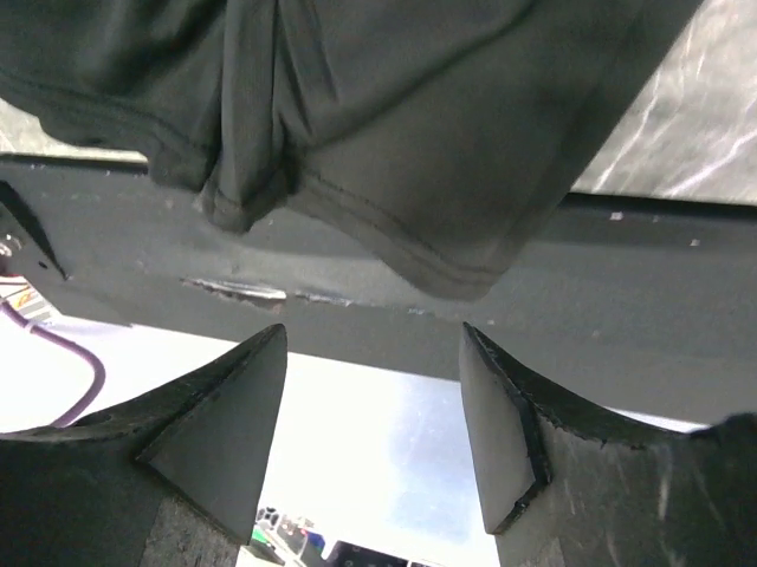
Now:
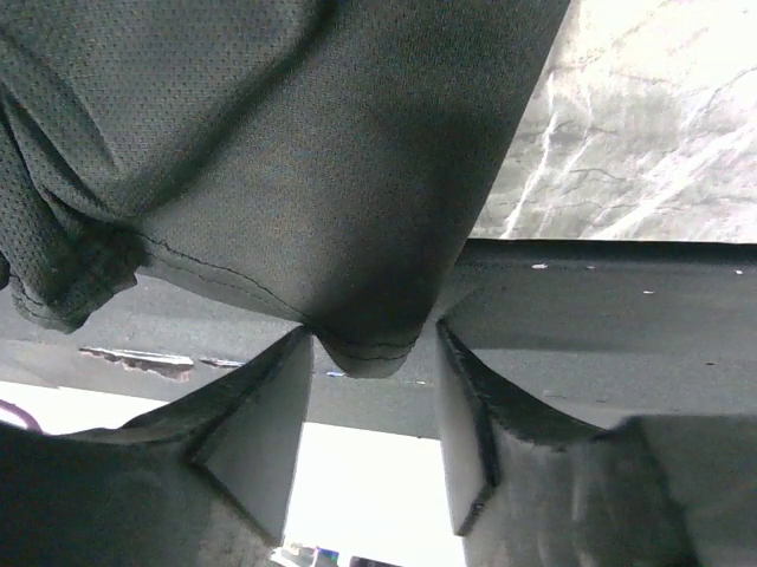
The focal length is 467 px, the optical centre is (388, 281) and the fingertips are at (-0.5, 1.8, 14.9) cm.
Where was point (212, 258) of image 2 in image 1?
[356, 188]
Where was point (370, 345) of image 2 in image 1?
[473, 270]
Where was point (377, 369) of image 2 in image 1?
[472, 293]
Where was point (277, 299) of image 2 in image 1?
[398, 230]
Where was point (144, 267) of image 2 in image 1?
[291, 195]
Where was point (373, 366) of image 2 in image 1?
[470, 291]
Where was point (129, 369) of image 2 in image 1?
[225, 299]
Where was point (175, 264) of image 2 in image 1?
[320, 192]
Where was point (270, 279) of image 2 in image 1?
[399, 210]
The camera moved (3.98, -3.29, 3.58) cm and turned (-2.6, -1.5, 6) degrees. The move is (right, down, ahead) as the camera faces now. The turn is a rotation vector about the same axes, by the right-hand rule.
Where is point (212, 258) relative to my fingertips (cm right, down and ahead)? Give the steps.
Same point in image 1: (356, 188)
Lens distortion: small
With the camera's turn undone = (356, 188) rotated by (2.6, 1.5, -6) degrees = (357, 169)
Shift in x = 357 − 212 = 145 px
Pixels from centre = 357 − 388 = -31 px
Depth = (focal length × move right − pixels from centre × move ahead) / shift = (467 × 3.98 − (-31) × 3.58) / 145 = (1858.66 − (-110.98)) / 145 = 1969.64 / 145 = 13.6 cm
Right of the camera = (x − centre x) × depth / focal length = (212 − 388) × 13.6 / 467 = -5.1 cm
Down from the camera = (y − centre y) × depth / focal length = (258 − 281) × 13.6 / 467 = -0.7 cm
Offset = (right, down, depth) − fingertips = (-5.1, -0.7, 13.6) − (-0.5, 1.8, 14.9) = (-4.6, -2.5, -1.3) cm
Between the fingers? no
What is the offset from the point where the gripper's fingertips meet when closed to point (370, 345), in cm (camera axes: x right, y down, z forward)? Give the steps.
Same point in image 1: (473, 270)
Lens distortion: small
With the camera's turn undone = (473, 270) rotated by (2.6, 1.5, -6) degrees = (483, 239)
Shift in x = 483 − 370 = 113 px
Pixels from centre = 483 − 388 = 95 px
Depth = (focal length × move right − pixels from centre × move ahead) / shift = (467 × 3.98 − 95 × 3.58) / 113 = (1858.66 − 340.1) / 113 = 1518.56 / 113 = 13.4 cm
Right of the camera = (x − centre x) × depth / focal length = (370 − 388) × 13.4 / 467 = -0.5 cm
Down from the camera = (y − centre y) × depth / focal length = (345 − 281) × 13.4 / 467 = 1.8 cm
Offset = (right, down, depth) − fingertips = (-0.5, 1.8, 13.4) − (-0.5, 1.8, 14.9) = (0.0, 0.0, -1.5) cm
Between the fingers? maybe
